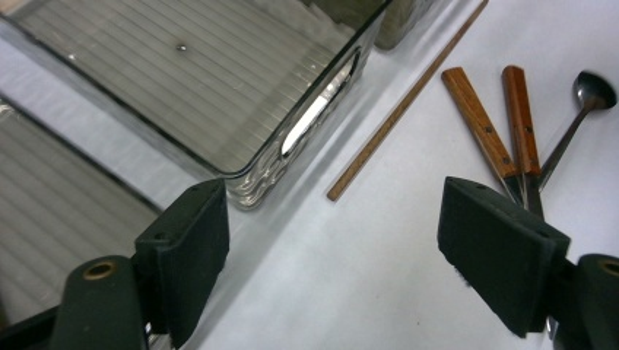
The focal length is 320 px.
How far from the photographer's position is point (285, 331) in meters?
0.19

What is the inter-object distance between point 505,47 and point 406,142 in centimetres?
14.1

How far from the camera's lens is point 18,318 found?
0.18m

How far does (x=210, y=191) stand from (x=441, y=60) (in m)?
0.25

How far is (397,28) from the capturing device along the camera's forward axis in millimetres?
247

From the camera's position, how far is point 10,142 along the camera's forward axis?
0.708ft

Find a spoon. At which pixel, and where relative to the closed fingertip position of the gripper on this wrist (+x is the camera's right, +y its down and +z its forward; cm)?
(586, 94), offset (22.3, -7.6, 15.0)

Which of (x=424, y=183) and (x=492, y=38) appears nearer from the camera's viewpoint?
(x=424, y=183)

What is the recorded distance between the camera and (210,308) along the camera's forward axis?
7.59 inches

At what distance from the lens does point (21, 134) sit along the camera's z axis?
0.22 m

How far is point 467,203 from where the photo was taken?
8.6cm

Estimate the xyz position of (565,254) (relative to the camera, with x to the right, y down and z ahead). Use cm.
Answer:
(5.3, 1.7, 6.5)

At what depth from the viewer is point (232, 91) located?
243 millimetres

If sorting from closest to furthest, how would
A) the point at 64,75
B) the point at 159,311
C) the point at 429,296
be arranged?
the point at 159,311 < the point at 429,296 < the point at 64,75

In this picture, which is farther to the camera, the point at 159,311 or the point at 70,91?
the point at 70,91

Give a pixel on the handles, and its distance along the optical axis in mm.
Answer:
(482, 131), 236 mm

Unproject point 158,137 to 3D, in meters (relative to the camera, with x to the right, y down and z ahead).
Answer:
(-0.072, -0.018, 0.152)

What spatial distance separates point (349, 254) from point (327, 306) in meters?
0.04

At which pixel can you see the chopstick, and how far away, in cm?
(400, 111), 24.9 cm

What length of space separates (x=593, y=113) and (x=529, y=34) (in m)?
0.09
